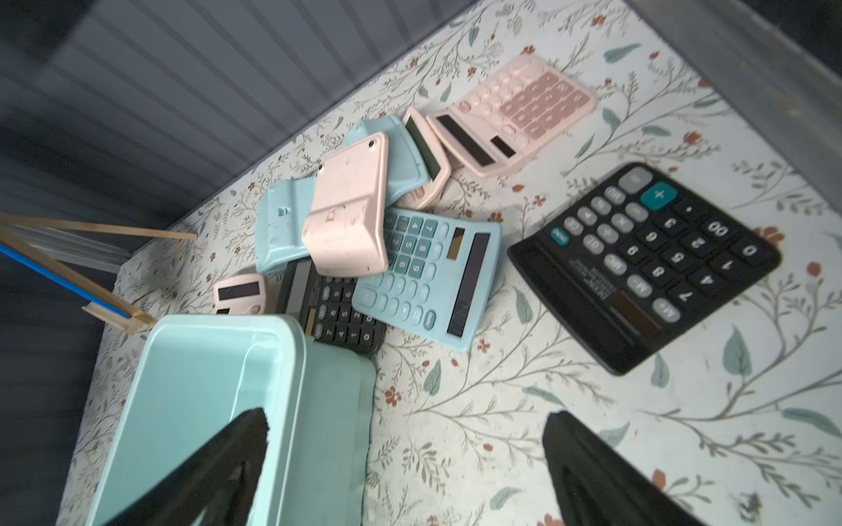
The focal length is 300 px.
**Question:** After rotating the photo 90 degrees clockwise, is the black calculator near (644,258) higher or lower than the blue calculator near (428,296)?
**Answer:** Lower.

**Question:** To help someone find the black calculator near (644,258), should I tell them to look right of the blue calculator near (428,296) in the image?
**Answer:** Yes.

